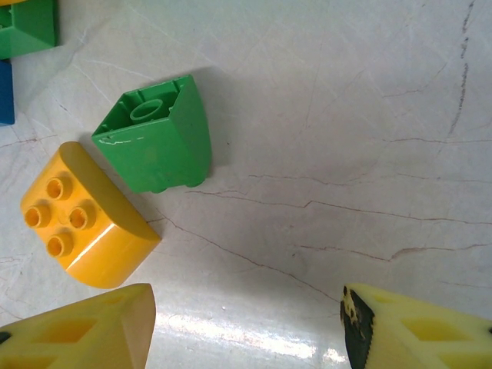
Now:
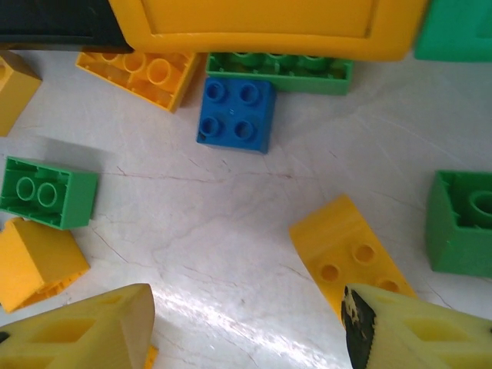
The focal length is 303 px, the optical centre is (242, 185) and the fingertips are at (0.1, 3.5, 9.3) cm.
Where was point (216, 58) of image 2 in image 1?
out of view
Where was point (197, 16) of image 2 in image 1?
out of view
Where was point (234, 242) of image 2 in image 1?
[5, 217]
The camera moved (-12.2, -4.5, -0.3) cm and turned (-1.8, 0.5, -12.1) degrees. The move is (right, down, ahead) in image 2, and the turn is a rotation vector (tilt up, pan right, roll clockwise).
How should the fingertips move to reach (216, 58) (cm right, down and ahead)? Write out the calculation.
Match in image 1: out of view, so can't triangulate
Depth by eye ≈ 14.0 cm
Right of the camera = (x − centre x) × depth / focal length = (216 − 242) × 14.0 / 303 = -1.2 cm
Down from the camera = (y − centre y) × depth / focal length = (58 − 185) × 14.0 / 303 = -5.9 cm
Offset = (right, down, depth) − fingertips = (-1.2, -5.9, 14.0) − (0.1, 3.5, 9.3) = (-1.3, -9.4, 4.7) cm
Between the fingers? no
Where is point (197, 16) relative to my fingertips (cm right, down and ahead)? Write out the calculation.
Match in image 1: out of view, so can't triangulate
Depth by eye ≈ 12.3 cm
Right of the camera = (x − centre x) × depth / focal length = (197 − 242) × 12.3 / 303 = -1.8 cm
Down from the camera = (y − centre y) × depth / focal length = (16 − 185) × 12.3 / 303 = -6.9 cm
Offset = (right, down, depth) − fingertips = (-1.8, -6.9, 12.3) − (0.1, 3.5, 9.3) = (-1.9, -10.4, 3.0) cm
Between the fingers? no
